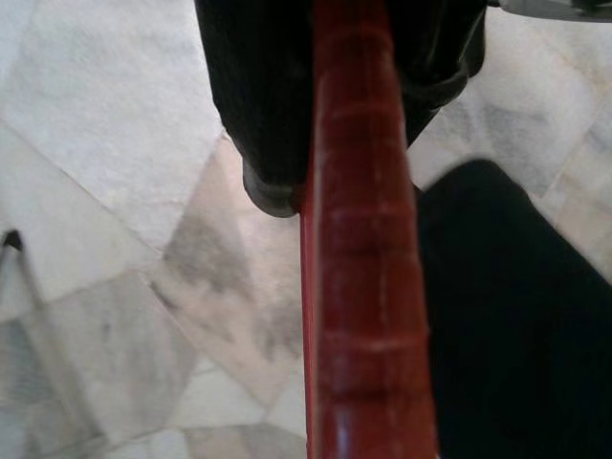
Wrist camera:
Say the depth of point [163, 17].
Around 57.2 cm
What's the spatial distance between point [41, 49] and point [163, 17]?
Around 19.1 cm
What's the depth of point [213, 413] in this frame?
Around 73.2 cm
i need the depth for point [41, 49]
Around 57.5 cm
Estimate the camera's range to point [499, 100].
Around 62.8 cm
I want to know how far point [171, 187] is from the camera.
Around 62.8 cm
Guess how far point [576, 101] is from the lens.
Around 63.7 cm
